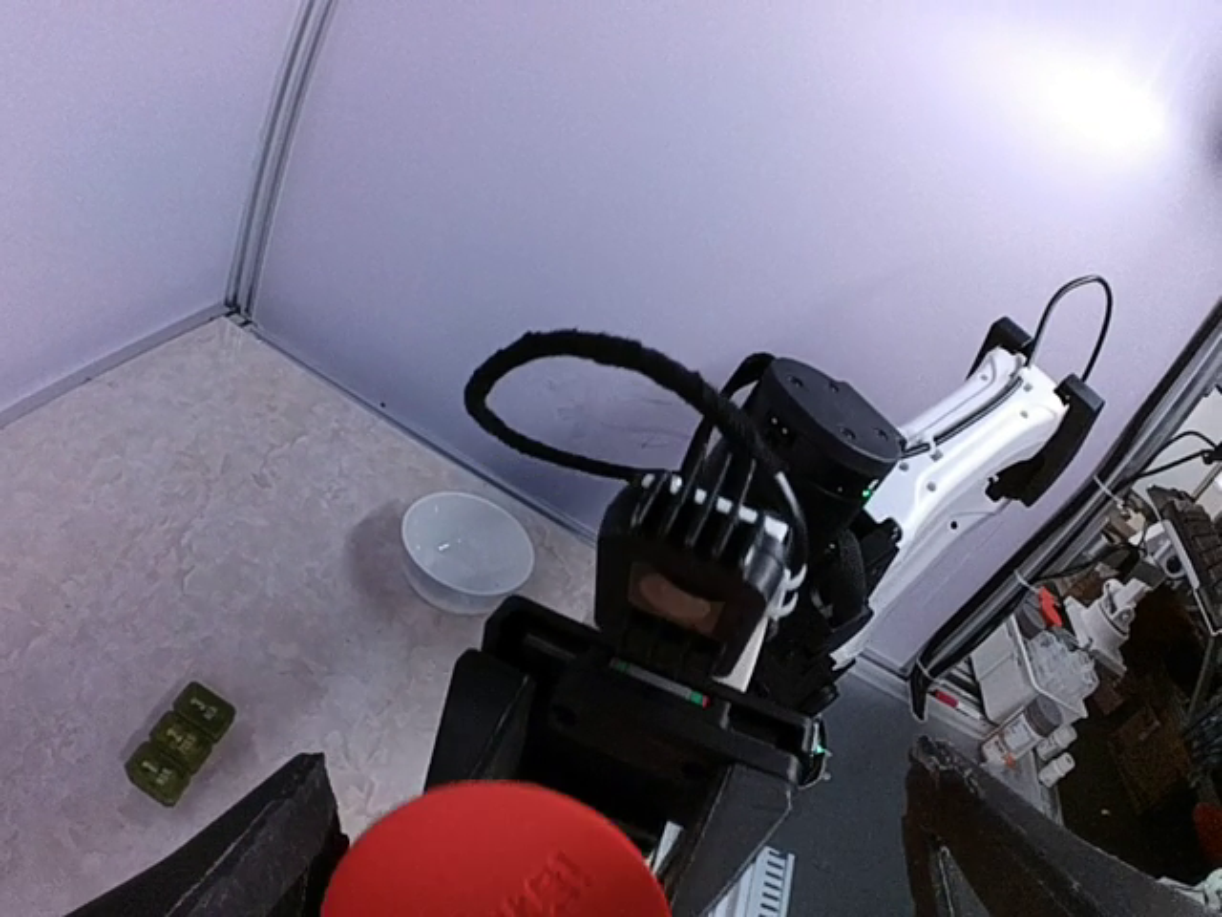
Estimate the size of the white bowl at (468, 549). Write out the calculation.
True size ≈ 11.1 cm
Opposite edges: (407, 553), (533, 553)
Size in pixels = 533 − 407 = 126 px
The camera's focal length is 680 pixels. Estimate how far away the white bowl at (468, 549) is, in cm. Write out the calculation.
Distance from the camera = focal length × true size / size in pixels = 680 × 11.1 / 126 = 59.9 cm
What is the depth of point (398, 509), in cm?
64.6
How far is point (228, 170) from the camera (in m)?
0.653
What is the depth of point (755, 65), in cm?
54.7
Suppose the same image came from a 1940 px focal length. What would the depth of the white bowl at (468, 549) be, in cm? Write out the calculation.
Distance from the camera = focal length × true size / size in pixels = 1940 × 11.1 / 126 = 170.9 cm
